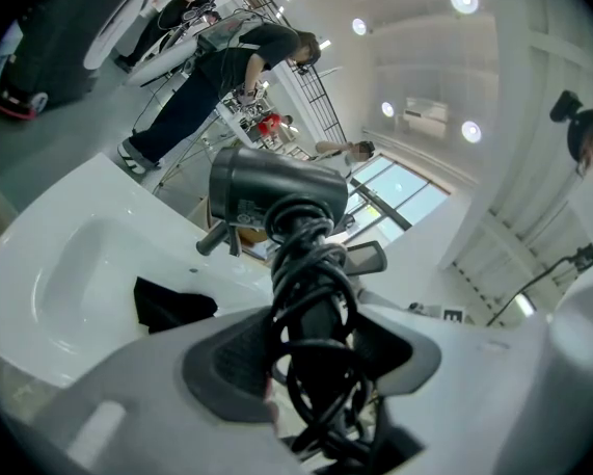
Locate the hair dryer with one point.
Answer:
(280, 190)

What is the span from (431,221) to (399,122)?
409.7 cm

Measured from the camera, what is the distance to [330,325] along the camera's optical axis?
0.305ft

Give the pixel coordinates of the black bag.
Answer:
(170,305)

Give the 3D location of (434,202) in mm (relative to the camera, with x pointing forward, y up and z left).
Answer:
(3850, 1094, -4331)

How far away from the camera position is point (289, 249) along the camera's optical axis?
0.381 ft

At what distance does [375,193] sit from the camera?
201.91 inches

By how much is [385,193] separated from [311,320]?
5957 millimetres

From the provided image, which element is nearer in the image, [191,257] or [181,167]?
[191,257]

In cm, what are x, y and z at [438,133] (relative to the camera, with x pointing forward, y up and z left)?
(330.0, 333.1, -451.7)

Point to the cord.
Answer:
(316, 311)

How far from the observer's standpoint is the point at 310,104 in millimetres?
4595

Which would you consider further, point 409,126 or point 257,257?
point 409,126

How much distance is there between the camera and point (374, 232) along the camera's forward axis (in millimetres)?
4566

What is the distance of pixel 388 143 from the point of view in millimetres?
5140

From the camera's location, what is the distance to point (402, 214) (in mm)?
4282

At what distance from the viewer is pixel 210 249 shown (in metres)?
0.409

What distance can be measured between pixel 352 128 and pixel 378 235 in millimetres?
4938

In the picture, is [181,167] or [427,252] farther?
[427,252]

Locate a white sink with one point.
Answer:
(62, 269)

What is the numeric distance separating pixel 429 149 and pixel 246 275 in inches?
255.98
